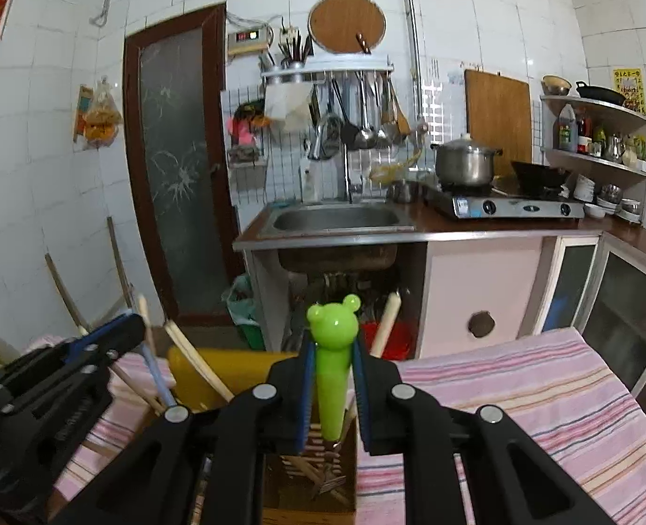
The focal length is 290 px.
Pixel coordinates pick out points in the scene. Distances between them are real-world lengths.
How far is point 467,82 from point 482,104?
0.14 meters

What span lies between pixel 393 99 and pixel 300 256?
845mm

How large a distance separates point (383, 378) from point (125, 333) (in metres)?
0.15

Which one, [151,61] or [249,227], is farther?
[151,61]

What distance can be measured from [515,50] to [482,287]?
138.0cm

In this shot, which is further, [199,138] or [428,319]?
[199,138]

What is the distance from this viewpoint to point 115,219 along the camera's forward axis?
4.776 feet

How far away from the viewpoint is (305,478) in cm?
22.3

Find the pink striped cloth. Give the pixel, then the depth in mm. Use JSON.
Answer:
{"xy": [519, 399], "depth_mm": 261}

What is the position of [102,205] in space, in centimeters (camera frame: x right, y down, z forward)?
(-135.5, -34.6, 137.7)

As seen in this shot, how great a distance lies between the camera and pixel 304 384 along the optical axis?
0.08m

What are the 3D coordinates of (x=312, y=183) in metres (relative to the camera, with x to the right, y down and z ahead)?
(-0.049, -0.365, 1.304)

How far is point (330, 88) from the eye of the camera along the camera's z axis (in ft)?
3.74

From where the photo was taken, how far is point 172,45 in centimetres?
107.6

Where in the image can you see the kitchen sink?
(336, 220)

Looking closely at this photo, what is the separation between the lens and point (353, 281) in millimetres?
1303

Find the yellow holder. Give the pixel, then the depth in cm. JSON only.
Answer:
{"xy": [218, 371], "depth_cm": 16.9}

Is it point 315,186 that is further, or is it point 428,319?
point 315,186

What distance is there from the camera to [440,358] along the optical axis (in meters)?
0.36

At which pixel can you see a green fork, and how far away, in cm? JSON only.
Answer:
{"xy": [333, 357], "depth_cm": 10.9}

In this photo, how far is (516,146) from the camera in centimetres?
122.9
